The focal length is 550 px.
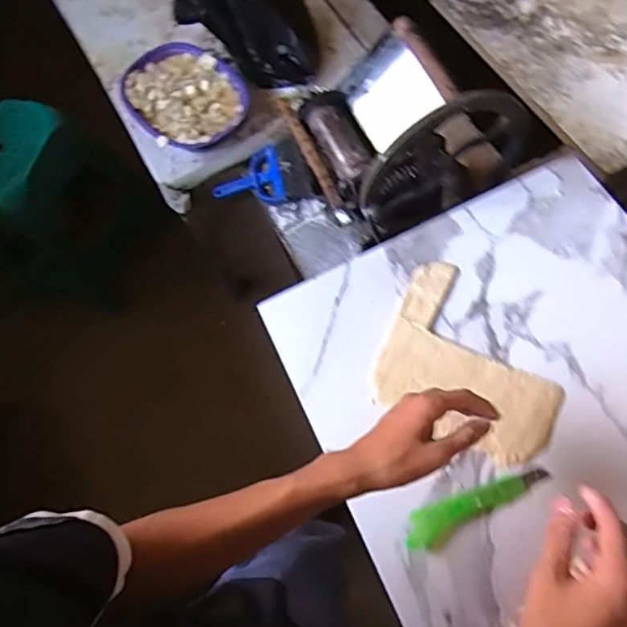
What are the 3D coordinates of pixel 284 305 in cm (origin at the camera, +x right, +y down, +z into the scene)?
(-3.7, -1.1, 75.0)

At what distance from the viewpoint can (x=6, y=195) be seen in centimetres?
146.1

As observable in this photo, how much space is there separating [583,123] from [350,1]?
637 mm

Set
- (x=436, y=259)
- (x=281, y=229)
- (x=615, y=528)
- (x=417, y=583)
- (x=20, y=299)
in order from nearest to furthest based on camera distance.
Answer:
(x=615, y=528) → (x=417, y=583) → (x=436, y=259) → (x=281, y=229) → (x=20, y=299)

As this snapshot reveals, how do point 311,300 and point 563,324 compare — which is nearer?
point 563,324

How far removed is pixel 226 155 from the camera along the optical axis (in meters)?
1.210

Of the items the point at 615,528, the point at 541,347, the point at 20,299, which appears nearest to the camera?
the point at 615,528

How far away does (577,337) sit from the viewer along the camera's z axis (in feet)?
2.178

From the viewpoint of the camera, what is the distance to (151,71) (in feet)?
4.078

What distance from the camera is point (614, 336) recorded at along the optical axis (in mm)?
656

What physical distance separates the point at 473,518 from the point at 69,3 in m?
1.551

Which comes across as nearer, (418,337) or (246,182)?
(418,337)

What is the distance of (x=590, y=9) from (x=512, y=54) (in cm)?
20.3

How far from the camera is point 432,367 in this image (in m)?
0.673

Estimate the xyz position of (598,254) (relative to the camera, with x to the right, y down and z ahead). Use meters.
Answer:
(0.374, -0.078, 0.706)

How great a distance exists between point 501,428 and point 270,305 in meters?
0.334

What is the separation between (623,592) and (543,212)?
1.725 feet

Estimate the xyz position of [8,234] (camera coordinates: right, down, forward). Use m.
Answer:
(-0.840, -0.218, 1.582)

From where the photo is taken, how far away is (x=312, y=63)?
1.234 meters

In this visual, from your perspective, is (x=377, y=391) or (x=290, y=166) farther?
(x=290, y=166)

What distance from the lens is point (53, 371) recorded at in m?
1.802

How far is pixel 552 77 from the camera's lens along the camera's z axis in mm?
1104

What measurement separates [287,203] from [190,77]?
1.279ft
